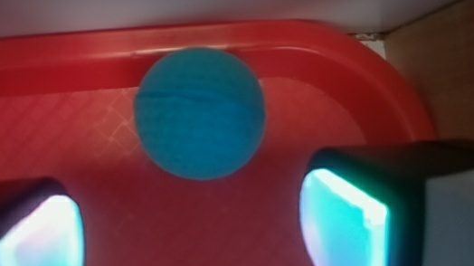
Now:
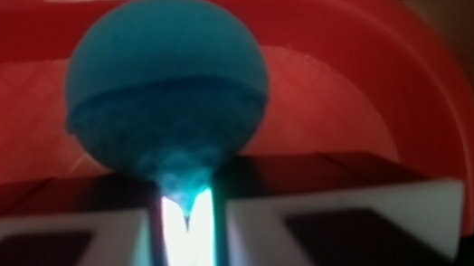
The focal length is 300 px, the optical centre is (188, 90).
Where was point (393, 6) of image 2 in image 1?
[365, 54]
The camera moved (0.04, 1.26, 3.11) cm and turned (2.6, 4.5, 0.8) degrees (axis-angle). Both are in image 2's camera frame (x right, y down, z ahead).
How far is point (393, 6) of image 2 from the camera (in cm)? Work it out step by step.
Match in image 1: (365, 54)
Lens distortion: too large to triangulate
Depth ~ 7.1 cm
